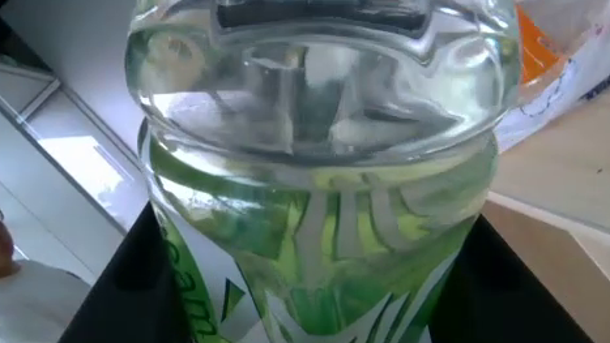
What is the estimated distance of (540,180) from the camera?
1.424 ft

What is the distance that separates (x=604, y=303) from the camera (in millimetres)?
1268

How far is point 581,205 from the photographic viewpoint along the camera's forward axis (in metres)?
0.37

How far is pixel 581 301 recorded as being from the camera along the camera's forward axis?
4.167 feet

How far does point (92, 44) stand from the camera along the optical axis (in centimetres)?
346.4

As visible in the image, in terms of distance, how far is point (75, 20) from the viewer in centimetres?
344.2

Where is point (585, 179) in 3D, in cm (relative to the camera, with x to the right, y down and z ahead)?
(24.0, 0.7, 38.5)

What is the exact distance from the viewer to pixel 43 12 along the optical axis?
344.1 cm

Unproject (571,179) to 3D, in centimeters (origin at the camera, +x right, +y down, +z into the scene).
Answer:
(23.6, 0.7, 39.8)

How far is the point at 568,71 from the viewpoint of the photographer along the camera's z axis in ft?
1.59

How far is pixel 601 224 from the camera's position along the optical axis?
0.34m
